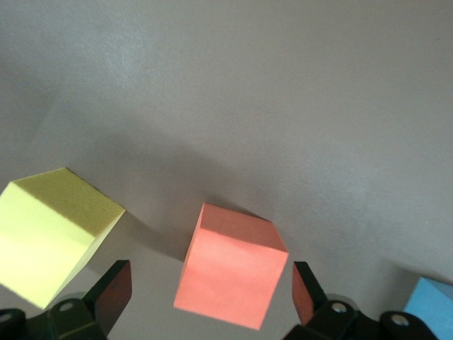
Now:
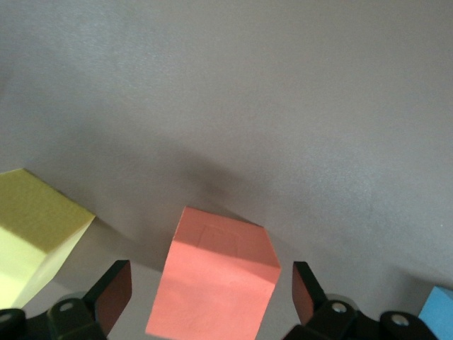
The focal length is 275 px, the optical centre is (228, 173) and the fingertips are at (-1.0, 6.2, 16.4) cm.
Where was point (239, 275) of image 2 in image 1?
[253, 258]
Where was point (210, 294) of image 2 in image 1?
[229, 273]
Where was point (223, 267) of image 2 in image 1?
[240, 251]
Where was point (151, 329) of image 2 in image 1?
[178, 303]
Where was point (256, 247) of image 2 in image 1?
[267, 236]
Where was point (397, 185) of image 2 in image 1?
[388, 186]
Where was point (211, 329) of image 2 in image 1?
[228, 304]
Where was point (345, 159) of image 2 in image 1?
[342, 163]
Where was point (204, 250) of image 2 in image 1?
[224, 236]
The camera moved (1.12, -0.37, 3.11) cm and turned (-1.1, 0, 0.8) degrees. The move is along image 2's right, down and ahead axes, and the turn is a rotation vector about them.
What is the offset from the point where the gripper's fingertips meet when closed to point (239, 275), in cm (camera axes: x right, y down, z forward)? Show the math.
In image 1: (253, 258)
Lens distortion: small
With the camera's turn undone = (253, 258) rotated by (1.1, 0, -0.8) degrees = (254, 252)
Parallax in y = 252 - 275 = -23 px
Pixels from centre = 252 - 173 = 79 px
Depth = (focal length * move down - pixels from centre * move ahead) / parallax = (275 * (-0.37) - 79 * 3.11) / (-23) = (-101.75 - 245.69) / (-23) = -347.44 / (-23) = 15.1 cm
Right of the camera = (x - centre x) * depth / focal length = (239 - 228) * 15.1 / 275 = 0.6 cm
Down from the camera = (y - centre y) * depth / focal length = (275 - 173) * 15.1 / 275 = 5.6 cm
From the fingertips = (right, down, depth) - fingertips = (0.6, 5.6, 15.1) - (-1.0, 6.2, 16.4) = (1.6, -0.6, -1.3) cm
Is that point where the fingertips would close? yes
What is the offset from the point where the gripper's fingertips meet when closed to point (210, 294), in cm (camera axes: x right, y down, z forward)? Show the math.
In image 1: (229, 273)
Lens distortion: small
With the camera's turn undone = (229, 273) rotated by (1.1, 0, -0.8) degrees = (230, 267)
Parallax in y = 267 - 294 = -27 px
Pixels from centre = 267 - 173 = 94 px
Depth = (focal length * move down - pixels from centre * move ahead) / parallax = (275 * (-0.37) - 94 * 3.11) / (-27) = (-101.75 - 292.34) / (-27) = -394.09 / (-27) = 14.6 cm
Right of the camera = (x - centre x) * depth / focal length = (210 - 228) * 14.6 / 275 = -1.0 cm
Down from the camera = (y - centre y) * depth / focal length = (294 - 173) * 14.6 / 275 = 6.4 cm
From the fingertips = (right, down, depth) - fingertips = (-1.0, 6.4, 14.6) - (-1.0, 6.2, 16.4) = (0.0, 0.2, -1.8) cm
Is that point where the fingertips would close? yes
